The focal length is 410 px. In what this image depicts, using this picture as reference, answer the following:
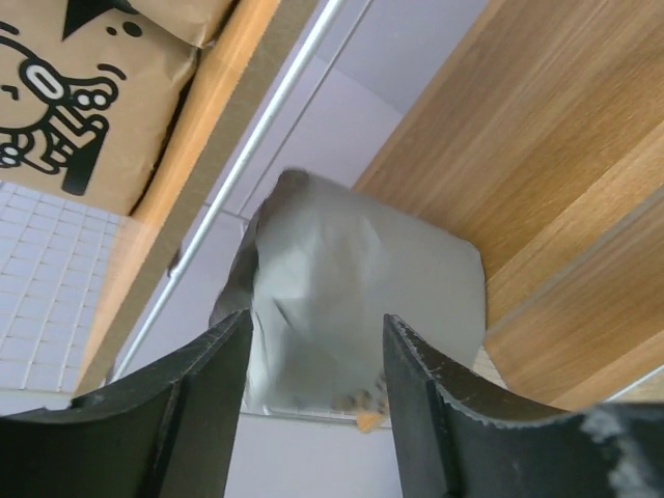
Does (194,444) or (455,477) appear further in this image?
(194,444)

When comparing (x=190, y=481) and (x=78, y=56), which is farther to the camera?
(x=78, y=56)

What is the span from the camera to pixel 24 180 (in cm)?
17.8

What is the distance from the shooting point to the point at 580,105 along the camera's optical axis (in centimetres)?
20.4

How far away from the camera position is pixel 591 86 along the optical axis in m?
0.20

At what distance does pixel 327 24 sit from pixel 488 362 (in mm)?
445

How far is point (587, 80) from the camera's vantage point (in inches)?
8.02

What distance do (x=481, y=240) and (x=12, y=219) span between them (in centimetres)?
36.0

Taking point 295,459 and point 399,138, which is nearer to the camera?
point 399,138

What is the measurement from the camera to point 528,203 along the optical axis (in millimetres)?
212

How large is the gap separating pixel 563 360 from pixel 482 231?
25.1 cm

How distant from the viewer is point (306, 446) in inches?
18.33

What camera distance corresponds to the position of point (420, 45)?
18.54 inches

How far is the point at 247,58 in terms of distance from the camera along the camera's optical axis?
11.0cm

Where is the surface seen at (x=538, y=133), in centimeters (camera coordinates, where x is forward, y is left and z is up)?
(21.9, -10.9, 6.5)

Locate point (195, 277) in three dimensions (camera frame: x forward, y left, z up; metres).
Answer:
(0.405, 0.144, -0.025)
